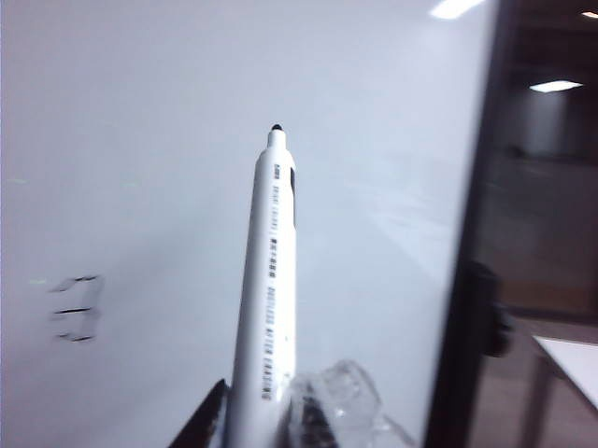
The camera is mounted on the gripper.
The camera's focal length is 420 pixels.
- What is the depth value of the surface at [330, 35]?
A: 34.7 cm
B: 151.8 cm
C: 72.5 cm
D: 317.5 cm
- A
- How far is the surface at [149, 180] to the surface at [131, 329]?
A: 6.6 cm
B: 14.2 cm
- B
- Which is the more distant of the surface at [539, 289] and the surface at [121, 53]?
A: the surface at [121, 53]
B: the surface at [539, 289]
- B
